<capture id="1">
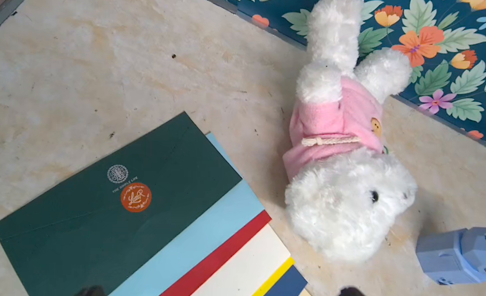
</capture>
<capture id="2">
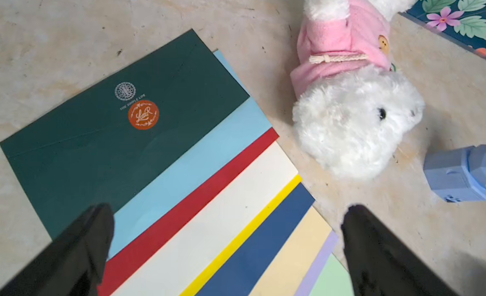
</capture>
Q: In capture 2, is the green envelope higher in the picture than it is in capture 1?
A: yes
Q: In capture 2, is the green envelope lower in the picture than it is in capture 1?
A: no
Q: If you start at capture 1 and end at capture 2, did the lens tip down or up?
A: down
